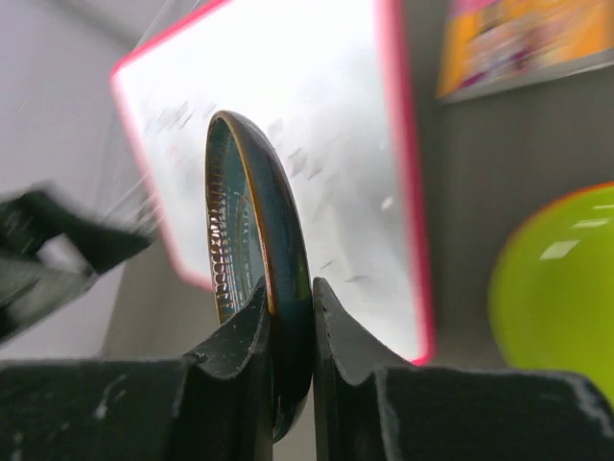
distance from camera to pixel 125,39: 847 millimetres
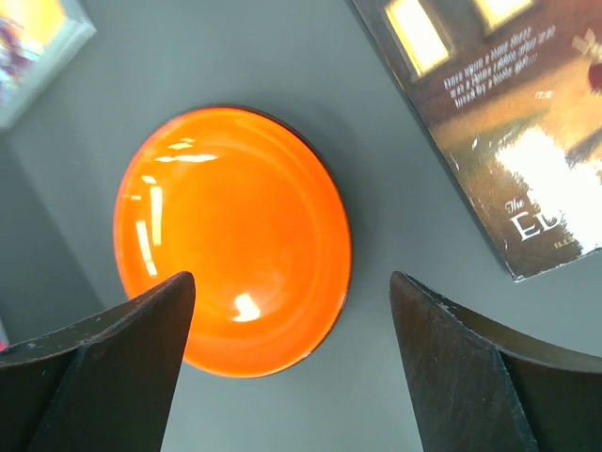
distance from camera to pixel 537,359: 66 millimetres
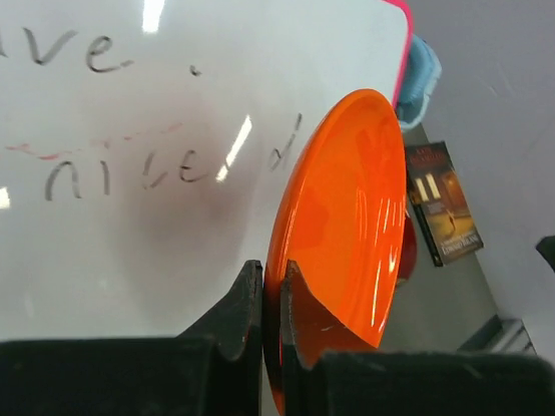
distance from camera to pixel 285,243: 121 millimetres
